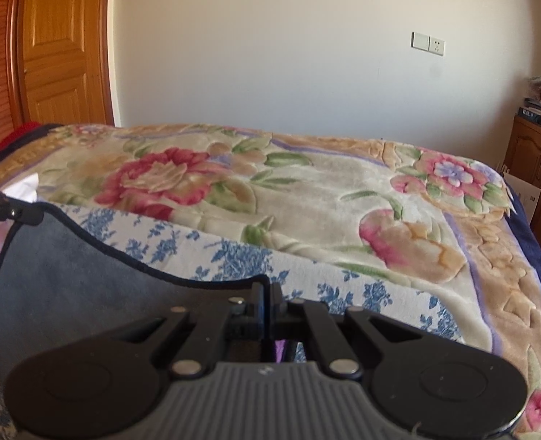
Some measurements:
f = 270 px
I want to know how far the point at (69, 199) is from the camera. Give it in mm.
385 mm
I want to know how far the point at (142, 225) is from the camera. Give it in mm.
313 mm
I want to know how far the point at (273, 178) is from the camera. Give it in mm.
487 mm
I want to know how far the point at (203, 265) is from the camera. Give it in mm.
263 mm
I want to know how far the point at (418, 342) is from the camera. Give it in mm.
61 mm
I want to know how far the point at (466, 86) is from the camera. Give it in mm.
943 mm
